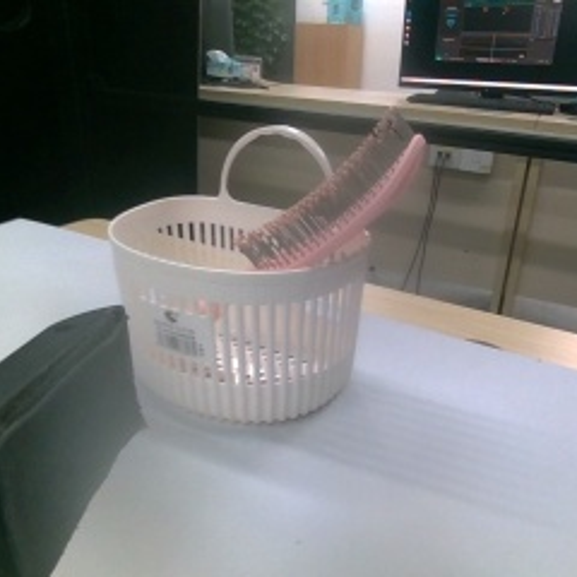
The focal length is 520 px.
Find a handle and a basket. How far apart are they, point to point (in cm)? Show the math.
Handle: pixel (270, 131), depth ~ 33.5 cm
Basket: pixel (241, 335), depth ~ 27.1 cm
Offset across the image ~ 12.5 cm
Depth offset = 33.5 - 27.1 = 6.4 cm
Distance = sqrt(offset across the image**2 + depth offset**2) = sqrt(12.5**2 + 6.4**2) = 14.0 cm
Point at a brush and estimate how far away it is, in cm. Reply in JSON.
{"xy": [292, 244], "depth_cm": 27.3}
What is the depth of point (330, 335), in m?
0.298
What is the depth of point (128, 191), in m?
1.505
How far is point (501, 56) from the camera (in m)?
1.606
